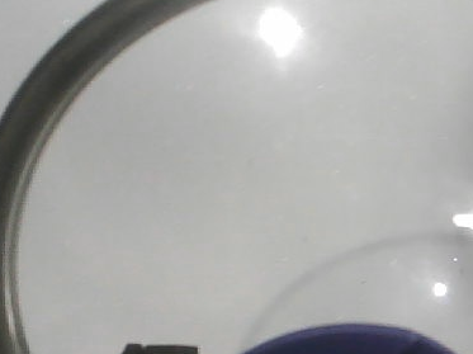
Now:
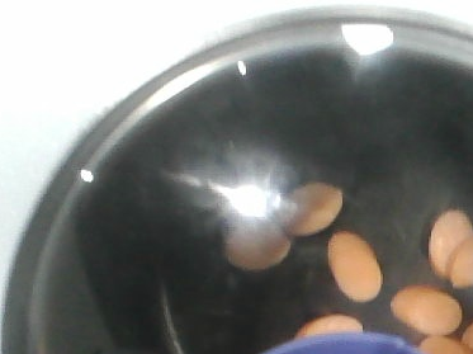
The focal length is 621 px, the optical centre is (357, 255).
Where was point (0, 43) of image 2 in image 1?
out of view
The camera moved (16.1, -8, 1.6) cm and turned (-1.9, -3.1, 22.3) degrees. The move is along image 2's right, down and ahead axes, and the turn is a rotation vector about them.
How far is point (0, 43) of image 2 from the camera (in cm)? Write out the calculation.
Match in image 1: out of view, so can't triangulate
Depth by eye ≈ 22.7 cm
